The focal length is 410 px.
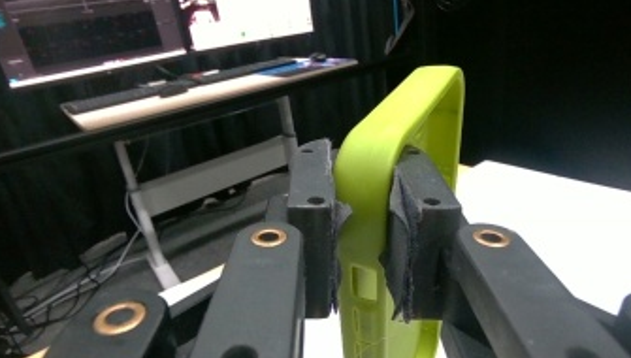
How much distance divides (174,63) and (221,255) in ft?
2.796

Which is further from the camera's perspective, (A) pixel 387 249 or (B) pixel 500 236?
(A) pixel 387 249

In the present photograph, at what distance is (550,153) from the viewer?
4.128 ft

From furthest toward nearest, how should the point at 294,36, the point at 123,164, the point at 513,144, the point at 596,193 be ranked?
the point at 294,36, the point at 123,164, the point at 513,144, the point at 596,193

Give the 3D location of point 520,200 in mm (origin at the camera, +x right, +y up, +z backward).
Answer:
(295, -31, -575)

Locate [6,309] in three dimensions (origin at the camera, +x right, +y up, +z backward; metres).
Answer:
(-0.982, -0.418, -1.311)

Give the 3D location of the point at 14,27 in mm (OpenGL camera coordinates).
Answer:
(-968, 487, -1355)

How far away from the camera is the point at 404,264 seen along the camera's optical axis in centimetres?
8.6

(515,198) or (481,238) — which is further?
(515,198)

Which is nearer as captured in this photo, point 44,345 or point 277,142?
point 44,345

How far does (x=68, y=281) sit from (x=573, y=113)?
6.739 ft

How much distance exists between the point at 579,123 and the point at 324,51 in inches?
64.76

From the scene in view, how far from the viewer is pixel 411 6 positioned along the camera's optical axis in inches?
59.41

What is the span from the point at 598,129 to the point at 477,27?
522mm

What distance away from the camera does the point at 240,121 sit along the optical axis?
219.0 centimetres

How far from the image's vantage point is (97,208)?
1974 millimetres

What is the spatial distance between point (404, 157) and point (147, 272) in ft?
6.198

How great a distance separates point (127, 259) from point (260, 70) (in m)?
1.069

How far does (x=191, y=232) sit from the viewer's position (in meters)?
2.057

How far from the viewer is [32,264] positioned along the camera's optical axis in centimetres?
185.6

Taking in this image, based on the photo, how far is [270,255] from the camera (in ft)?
0.238

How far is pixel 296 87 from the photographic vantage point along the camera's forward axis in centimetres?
137.8

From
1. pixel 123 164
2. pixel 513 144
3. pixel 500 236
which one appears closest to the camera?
pixel 500 236
